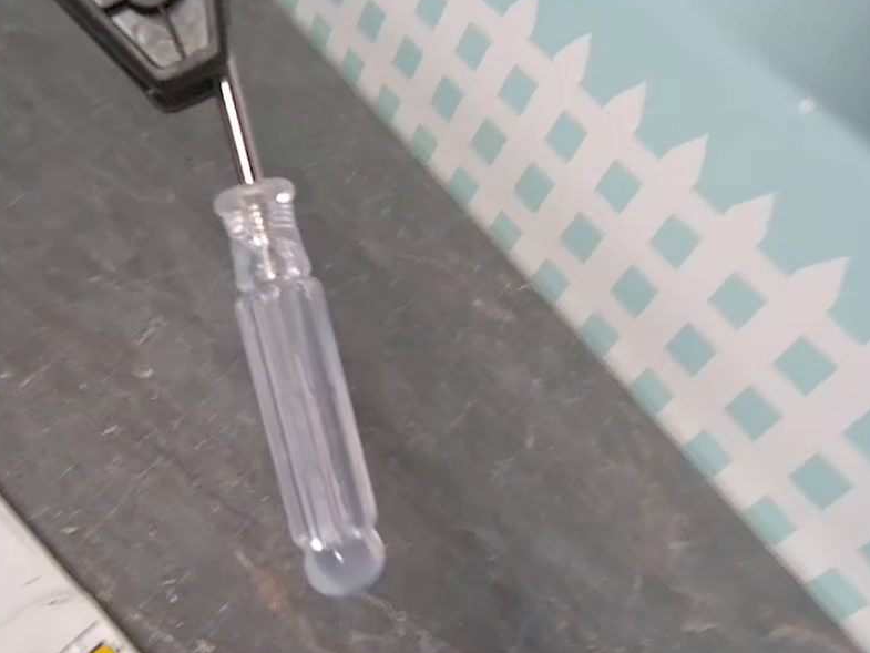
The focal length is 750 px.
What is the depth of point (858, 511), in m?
0.508
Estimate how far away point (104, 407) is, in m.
0.379
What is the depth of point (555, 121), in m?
0.616
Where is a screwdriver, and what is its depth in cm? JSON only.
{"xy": [306, 379], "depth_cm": 13.8}
